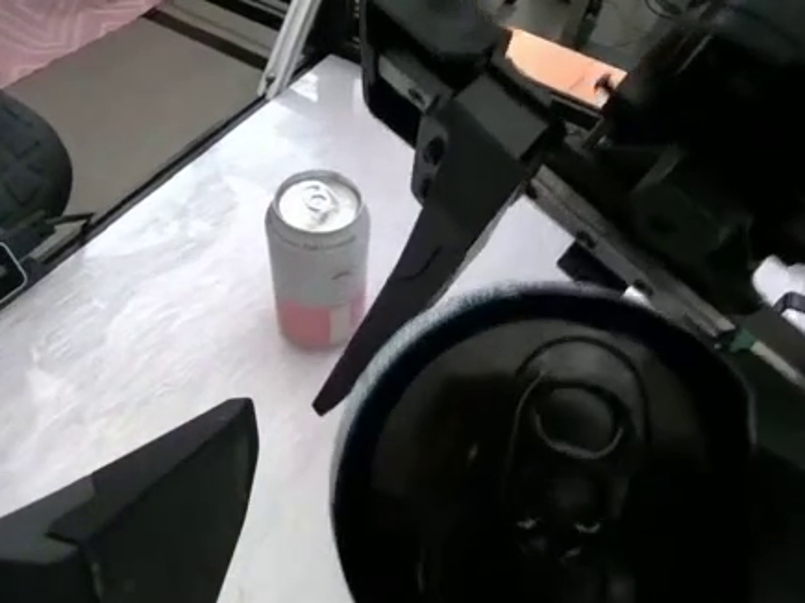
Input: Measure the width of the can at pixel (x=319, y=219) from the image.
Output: ~6.1 cm
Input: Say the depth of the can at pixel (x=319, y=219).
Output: ~36.3 cm
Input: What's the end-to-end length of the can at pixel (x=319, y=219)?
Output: ~12.3 cm
